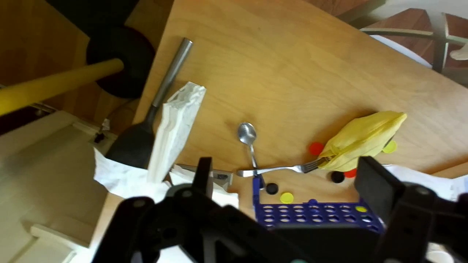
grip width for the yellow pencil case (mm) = 87
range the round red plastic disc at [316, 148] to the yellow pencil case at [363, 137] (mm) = 104
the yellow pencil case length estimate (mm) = 198
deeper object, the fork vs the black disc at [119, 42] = black disc
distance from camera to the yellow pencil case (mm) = 551
